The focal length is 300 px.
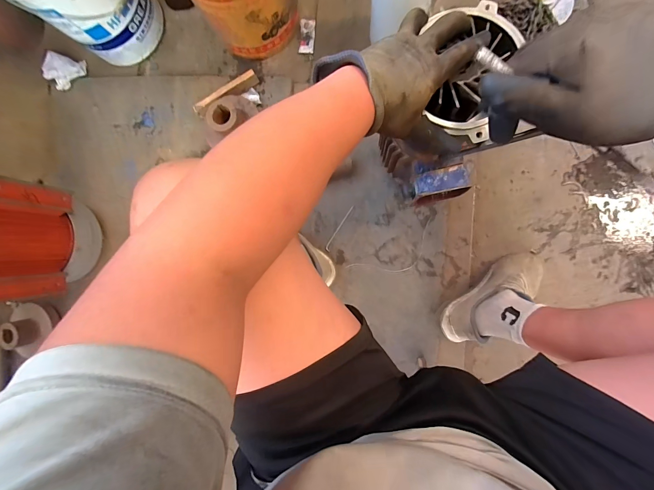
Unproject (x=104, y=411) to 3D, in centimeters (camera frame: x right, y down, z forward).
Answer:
(-8.6, 6.5, 11.7)

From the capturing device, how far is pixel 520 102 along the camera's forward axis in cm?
22.0

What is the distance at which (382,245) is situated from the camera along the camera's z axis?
2.619 feet

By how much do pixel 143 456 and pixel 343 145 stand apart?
0.853 feet

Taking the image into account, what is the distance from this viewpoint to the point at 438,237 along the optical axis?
78.6cm

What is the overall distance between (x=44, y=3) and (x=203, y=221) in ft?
3.03

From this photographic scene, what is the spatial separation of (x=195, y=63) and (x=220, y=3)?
0.909 ft

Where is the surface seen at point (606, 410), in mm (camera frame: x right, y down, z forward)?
(321, 190, 347)

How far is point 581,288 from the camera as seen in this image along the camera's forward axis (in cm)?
76.7

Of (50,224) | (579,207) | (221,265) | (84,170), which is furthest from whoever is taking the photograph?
(84,170)

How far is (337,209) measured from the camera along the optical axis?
81.7cm

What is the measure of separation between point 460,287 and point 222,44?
966mm

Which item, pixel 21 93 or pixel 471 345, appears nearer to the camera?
pixel 471 345

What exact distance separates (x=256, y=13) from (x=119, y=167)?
22.33 inches

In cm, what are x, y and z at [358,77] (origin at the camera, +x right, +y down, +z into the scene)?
(3.0, -16.0, 28.9)

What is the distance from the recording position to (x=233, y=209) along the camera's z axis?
18.1 centimetres

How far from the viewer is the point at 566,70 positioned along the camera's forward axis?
203 mm

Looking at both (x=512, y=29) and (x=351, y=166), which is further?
(x=351, y=166)

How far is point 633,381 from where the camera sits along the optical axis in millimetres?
376

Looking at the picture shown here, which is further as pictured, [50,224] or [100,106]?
[100,106]

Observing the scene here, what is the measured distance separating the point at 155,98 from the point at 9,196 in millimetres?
446

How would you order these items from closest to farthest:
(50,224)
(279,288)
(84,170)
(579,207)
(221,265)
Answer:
1. (221,265)
2. (279,288)
3. (50,224)
4. (579,207)
5. (84,170)

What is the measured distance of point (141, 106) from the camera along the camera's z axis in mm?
885
